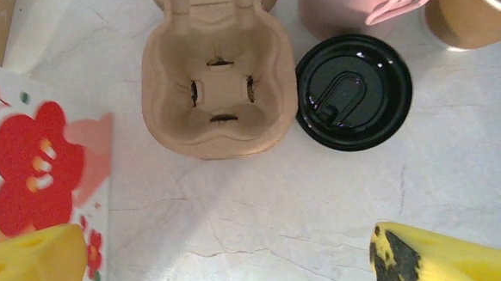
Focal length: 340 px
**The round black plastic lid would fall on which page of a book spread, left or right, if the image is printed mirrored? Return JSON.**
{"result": "left"}

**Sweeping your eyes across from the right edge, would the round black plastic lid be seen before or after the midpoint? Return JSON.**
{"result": "before"}

